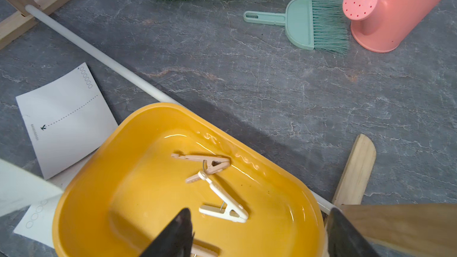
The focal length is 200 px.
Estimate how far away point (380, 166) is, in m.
0.289
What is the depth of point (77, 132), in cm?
28.4
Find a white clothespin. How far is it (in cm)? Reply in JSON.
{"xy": [233, 213], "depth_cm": 24.7}
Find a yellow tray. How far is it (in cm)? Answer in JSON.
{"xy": [128, 192], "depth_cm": 25.4}
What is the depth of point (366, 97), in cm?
33.1
